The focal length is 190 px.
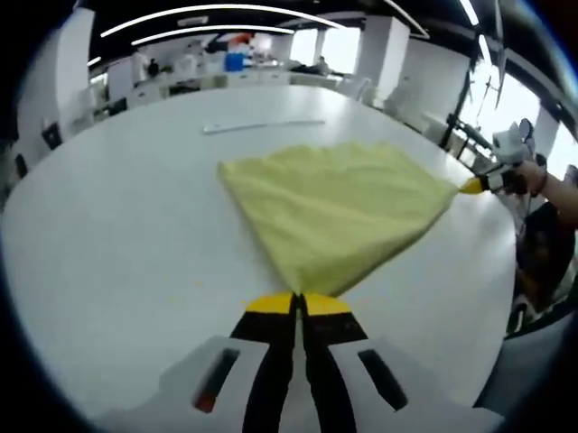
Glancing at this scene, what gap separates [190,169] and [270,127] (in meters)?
0.198

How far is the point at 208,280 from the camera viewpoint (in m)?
0.131

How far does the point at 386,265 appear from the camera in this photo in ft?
0.530

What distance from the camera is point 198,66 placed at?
1.457m

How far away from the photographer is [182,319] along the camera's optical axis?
10.4cm

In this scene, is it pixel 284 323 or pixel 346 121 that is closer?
pixel 284 323

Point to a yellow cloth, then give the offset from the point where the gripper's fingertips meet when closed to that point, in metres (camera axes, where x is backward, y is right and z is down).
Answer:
(335, 213), offset (-0.072, 0.043, -0.050)

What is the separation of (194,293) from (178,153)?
0.236 metres

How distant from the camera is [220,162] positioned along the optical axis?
245 millimetres

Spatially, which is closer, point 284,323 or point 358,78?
point 284,323

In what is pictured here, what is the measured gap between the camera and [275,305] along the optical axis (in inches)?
3.61

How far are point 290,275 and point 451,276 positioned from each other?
0.184 metres

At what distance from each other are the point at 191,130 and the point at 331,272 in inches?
14.93

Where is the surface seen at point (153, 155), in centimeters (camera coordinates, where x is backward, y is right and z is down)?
(-24.9, -24.5, -9.7)

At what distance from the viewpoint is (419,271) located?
16.0 cm

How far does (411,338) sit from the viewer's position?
110mm

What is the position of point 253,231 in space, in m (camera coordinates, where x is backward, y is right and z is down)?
(-0.172, -0.039, 0.017)

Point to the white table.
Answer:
(117,244)

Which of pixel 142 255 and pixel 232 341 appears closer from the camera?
pixel 232 341
